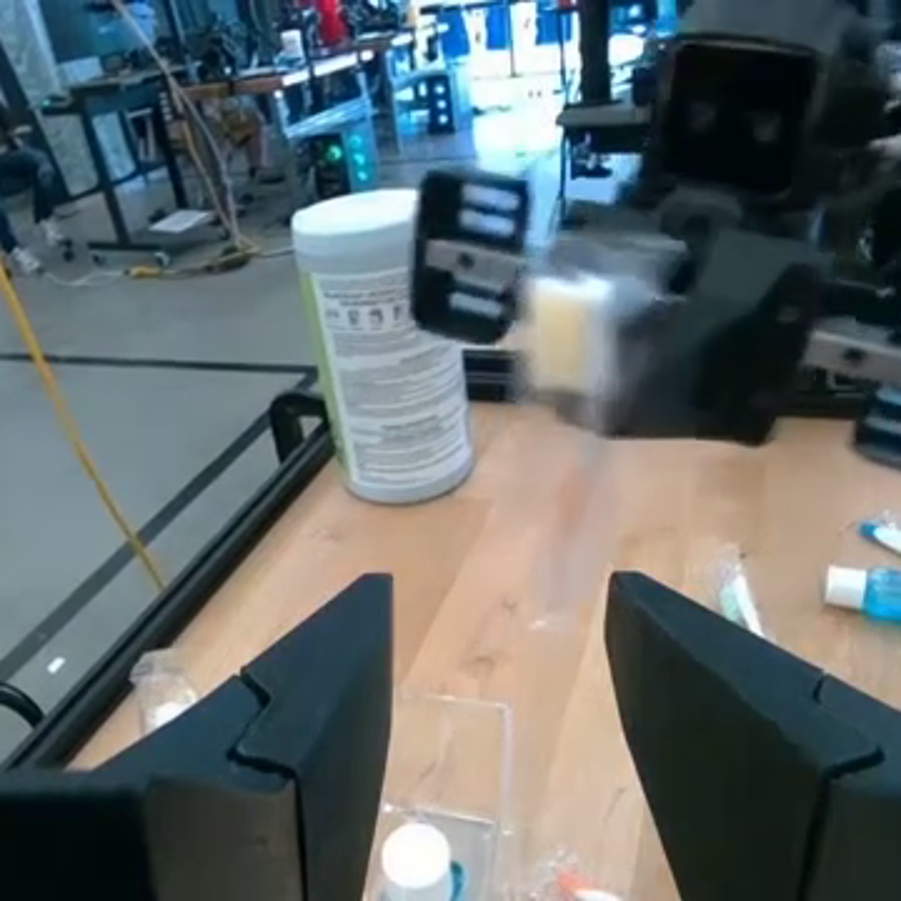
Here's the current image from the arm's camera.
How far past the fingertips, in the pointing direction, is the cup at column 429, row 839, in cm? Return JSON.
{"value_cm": 11.3}
